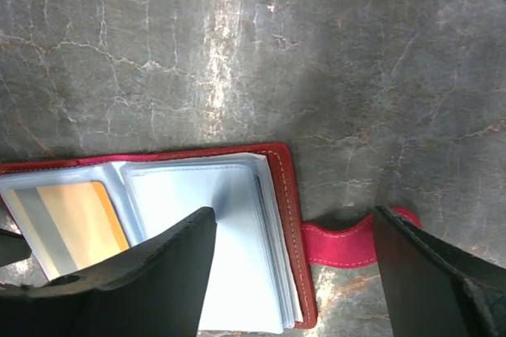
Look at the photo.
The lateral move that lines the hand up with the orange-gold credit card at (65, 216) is 115 mm left.
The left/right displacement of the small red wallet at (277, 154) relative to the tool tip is 7 mm left.
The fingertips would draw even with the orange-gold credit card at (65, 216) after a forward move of 13 mm.
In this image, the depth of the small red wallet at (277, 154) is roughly 148 mm.
